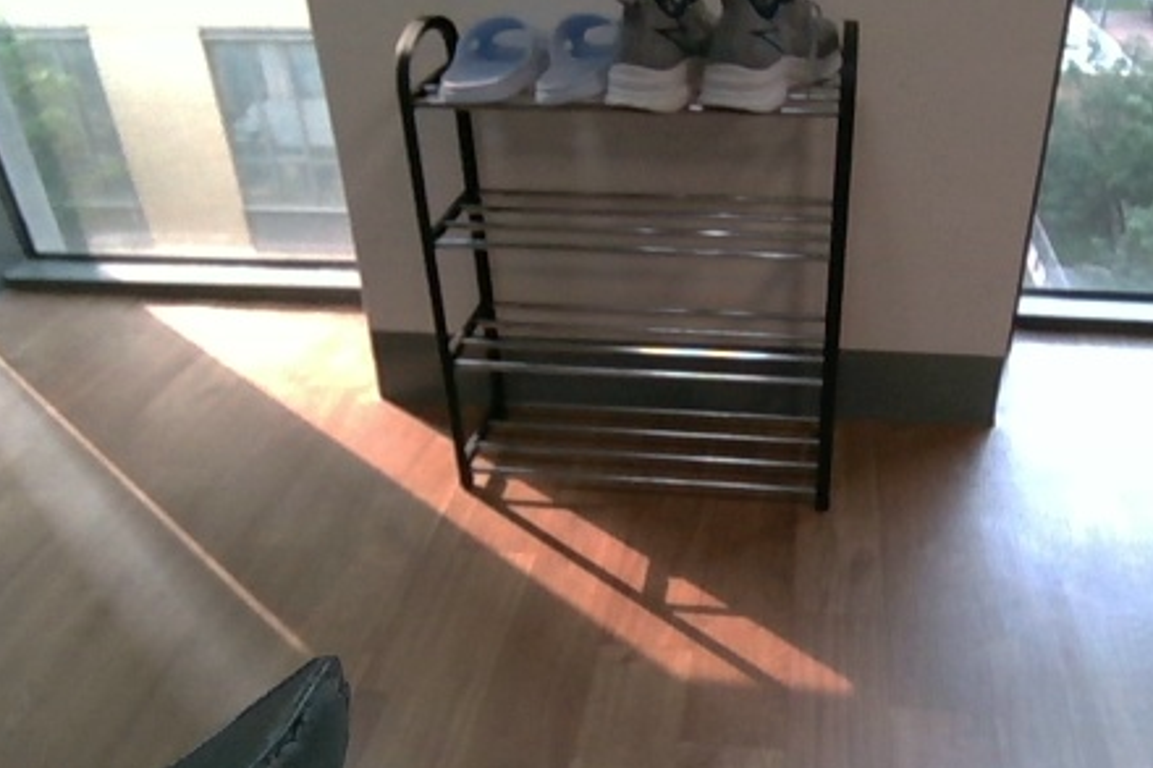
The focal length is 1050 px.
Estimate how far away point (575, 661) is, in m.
1.113
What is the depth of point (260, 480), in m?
1.415
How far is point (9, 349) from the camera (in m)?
1.745
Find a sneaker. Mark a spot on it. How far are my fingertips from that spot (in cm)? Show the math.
Where the fingertips would meet: pixel (779, 695), depth ≈ 10.0 cm
Sneaker: pixel (664, 22), depth ≈ 110.7 cm
Forward = object depth − fingertip depth = 110.7 − 10.0 = 100.7 cm
Right of the fingertips ≈ -4.4 cm
Down from the fingertips ≈ -48.9 cm
Total distance = √(forward² + right² + down²) = √(100.7² + (-4.4)² + (-48.9)²) = 112.0 cm
